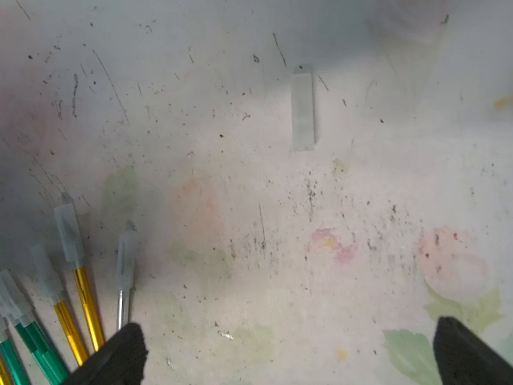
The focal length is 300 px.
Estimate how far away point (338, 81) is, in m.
0.172
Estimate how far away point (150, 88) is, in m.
0.204
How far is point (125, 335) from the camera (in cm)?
8.6
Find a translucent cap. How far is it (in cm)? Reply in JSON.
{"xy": [65, 215], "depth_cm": 23.3}
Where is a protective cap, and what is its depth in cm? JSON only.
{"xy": [47, 278], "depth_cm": 24.9}
